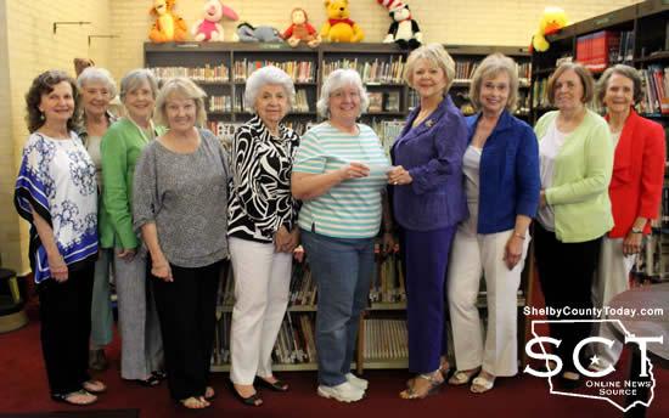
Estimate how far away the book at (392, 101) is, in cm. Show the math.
Opposite edges: (393, 91), (393, 112)
Physical size: about 30.1 cm
Size in the image = 112 - 91 = 21 px
Focal length: about 560 px
Depth = focal length * physical size / size in the image = 560 * 30.1 / 21 = 802.7 cm
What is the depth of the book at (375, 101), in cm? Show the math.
Opposite edges: (375, 91), (375, 112)
Physical size: about 28.9 cm
Size in the image = 112 - 91 = 21 px
Depth = focal length * physical size / size in the image = 560 * 28.9 / 21 = 770.7 cm
